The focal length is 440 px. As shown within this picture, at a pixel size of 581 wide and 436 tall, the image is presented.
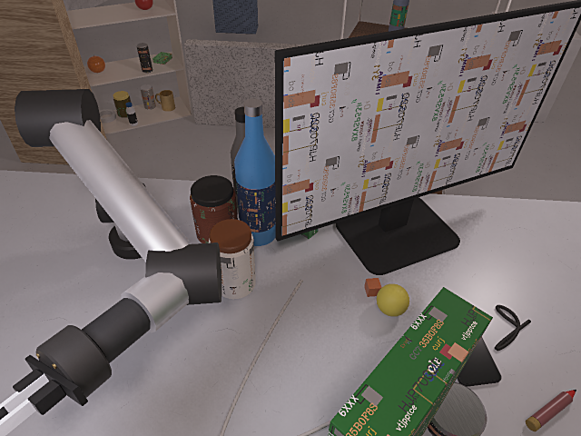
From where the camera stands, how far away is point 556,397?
669 millimetres

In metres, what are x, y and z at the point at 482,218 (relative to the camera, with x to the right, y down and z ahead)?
(0.422, 0.001, 0.971)

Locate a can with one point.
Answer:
(459, 414)

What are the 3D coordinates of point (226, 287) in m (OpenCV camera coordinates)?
(-0.112, 0.122, 0.774)

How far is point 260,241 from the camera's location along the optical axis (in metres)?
0.888

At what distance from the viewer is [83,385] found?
392 millimetres

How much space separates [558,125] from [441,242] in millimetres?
2040

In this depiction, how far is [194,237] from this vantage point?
35.88 inches

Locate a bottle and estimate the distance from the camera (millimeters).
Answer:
(256, 177), 775 millimeters

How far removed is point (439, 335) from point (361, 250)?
18.26 inches

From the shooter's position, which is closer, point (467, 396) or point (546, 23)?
point (467, 396)

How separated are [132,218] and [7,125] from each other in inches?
73.72

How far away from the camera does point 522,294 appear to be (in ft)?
2.701

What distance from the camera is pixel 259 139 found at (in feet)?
2.458

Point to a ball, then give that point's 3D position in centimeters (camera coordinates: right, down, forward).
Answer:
(392, 300), at (17.3, 13.9, 74.7)

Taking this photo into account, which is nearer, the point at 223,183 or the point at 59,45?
the point at 223,183

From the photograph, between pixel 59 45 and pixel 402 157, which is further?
pixel 59 45

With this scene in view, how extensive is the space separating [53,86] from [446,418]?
188.9 centimetres

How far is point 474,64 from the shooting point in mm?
697

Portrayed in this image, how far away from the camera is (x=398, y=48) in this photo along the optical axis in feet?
2.020

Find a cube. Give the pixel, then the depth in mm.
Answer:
(372, 286), 800 mm
